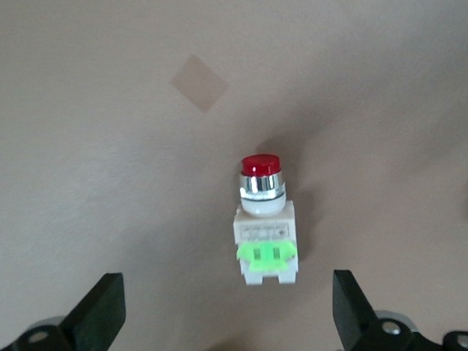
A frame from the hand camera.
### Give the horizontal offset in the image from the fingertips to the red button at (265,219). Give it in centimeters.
1.8 right

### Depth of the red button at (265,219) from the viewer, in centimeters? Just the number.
21.2

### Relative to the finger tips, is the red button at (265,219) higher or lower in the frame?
higher

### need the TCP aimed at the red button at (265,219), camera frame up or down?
up

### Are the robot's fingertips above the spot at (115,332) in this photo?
yes

